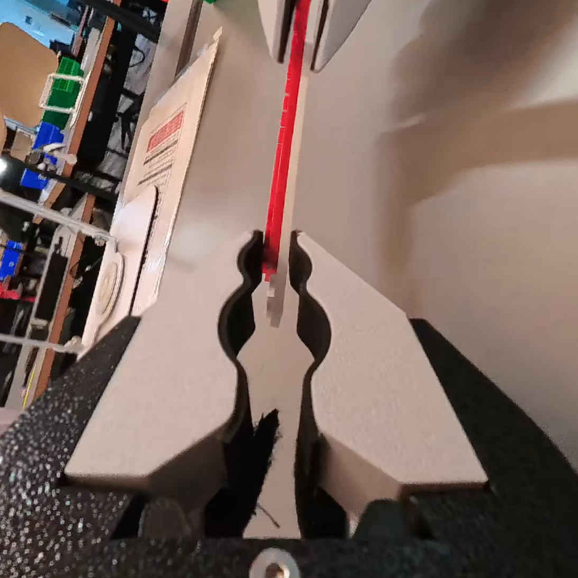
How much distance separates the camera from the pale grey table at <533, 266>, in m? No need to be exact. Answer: 0.13 metres.
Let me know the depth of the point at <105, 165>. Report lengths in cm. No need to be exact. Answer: 479 centimetres.
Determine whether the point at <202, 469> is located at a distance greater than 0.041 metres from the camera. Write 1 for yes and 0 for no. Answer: 1
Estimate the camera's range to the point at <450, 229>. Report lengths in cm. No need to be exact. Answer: 15 centimetres.
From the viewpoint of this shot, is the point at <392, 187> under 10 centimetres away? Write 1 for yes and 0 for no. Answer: 0
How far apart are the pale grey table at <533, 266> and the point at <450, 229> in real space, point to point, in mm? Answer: 32 millimetres.
